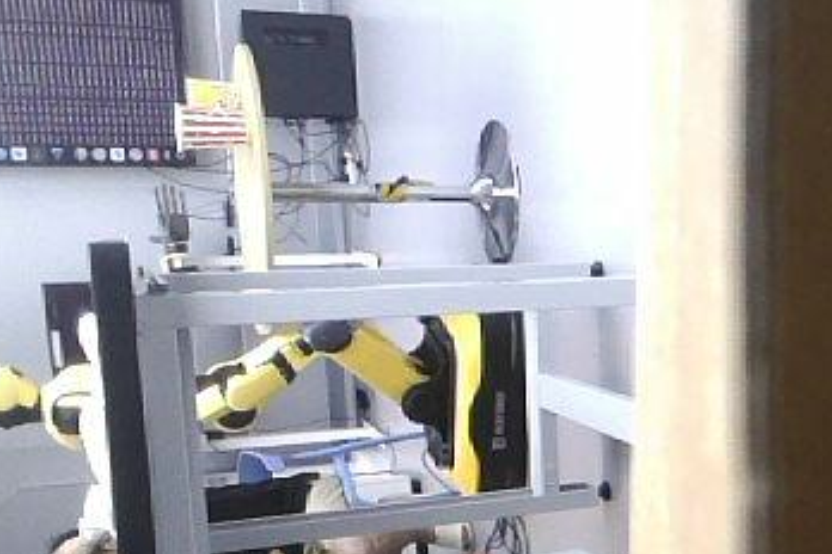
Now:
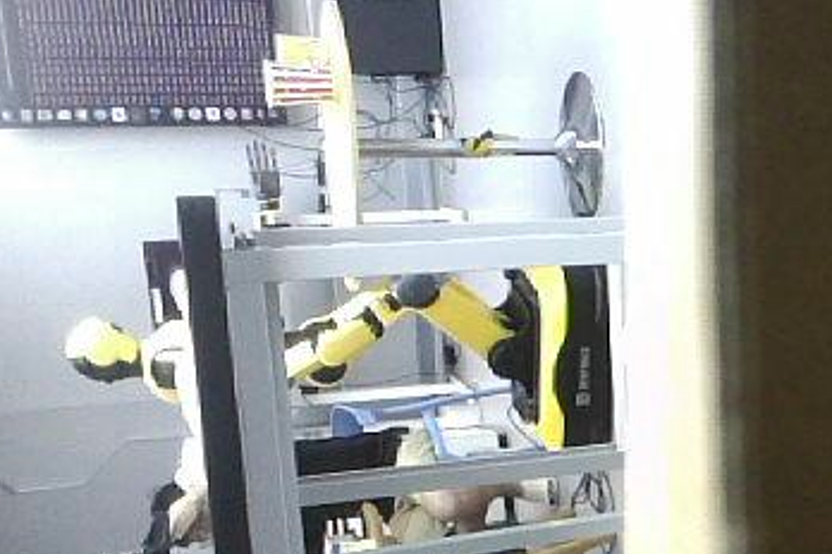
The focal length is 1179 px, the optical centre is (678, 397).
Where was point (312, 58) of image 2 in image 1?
[223, 102]
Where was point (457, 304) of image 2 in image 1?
[371, 348]
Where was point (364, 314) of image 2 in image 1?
[275, 358]
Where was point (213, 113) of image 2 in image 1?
[118, 154]
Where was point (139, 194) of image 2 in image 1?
[41, 235]
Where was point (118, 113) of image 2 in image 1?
[18, 152]
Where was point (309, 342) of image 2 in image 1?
[218, 387]
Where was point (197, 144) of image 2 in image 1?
[102, 185]
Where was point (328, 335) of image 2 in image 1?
[238, 380]
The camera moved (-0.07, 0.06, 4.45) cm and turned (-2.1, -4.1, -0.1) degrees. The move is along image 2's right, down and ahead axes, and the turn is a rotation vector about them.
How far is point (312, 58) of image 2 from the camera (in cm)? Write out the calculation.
Match in image 1: (223, 102)
Lens distortion: small
Corrected for the turn = (223, 102) rotated by (2.1, 4.1, 0.1) degrees = (314, 63)
Shift in y = 63 − 58 = 5 px, too small to triangulate
Depth ≈ 350.2 cm
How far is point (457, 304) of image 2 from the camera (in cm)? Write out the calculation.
Match in image 1: (371, 348)
Lens distortion: small
Corrected for the turn = (371, 348) rotated by (2.1, 4.1, 0.1) degrees = (459, 305)
Shift in x = 459 − 457 = 2 px, too small to triangulate
Depth ≈ 356.8 cm
